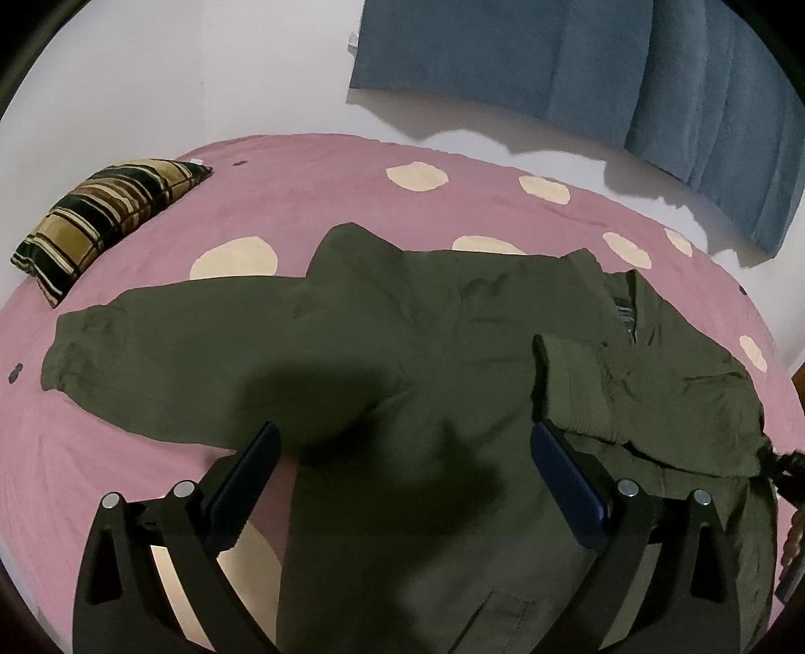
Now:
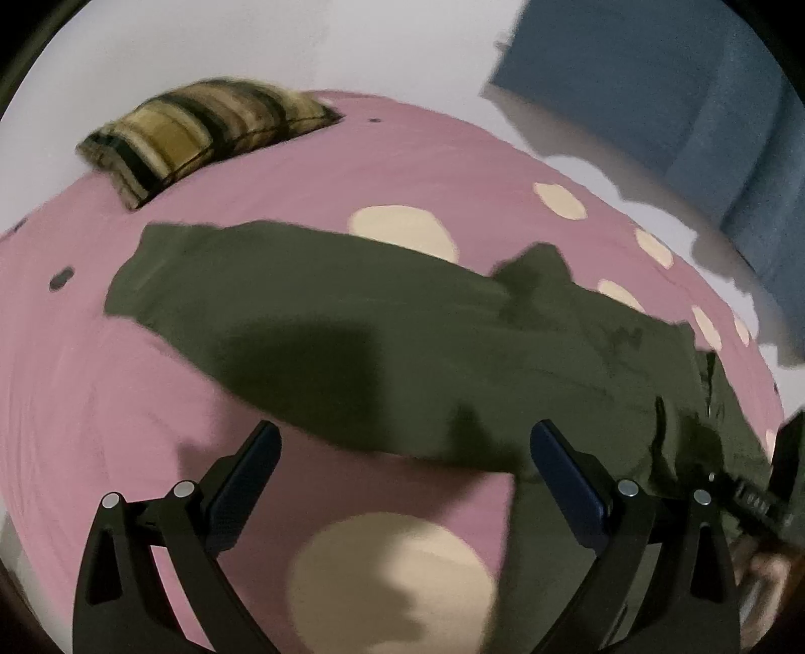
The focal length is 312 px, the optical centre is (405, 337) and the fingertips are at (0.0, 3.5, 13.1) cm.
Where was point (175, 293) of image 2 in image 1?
[75, 362]
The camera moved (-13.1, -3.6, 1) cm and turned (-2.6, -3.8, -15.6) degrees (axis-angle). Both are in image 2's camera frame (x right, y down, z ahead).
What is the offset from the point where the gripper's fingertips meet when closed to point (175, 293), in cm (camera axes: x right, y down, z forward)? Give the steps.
Same point in image 1: (75, 362)
Lens distortion: too large to triangulate
Depth ~ 17.0 cm
Right of the camera ~ -15.8 cm
Down from the camera ~ -3.0 cm
From the fingertips = (right, down, depth) - fingertips = (-15.8, -3.0, 17.0) - (0.0, 3.5, 13.1) = (-15.8, -6.5, 3.9) cm
Would closing now pinch that exact spot? no
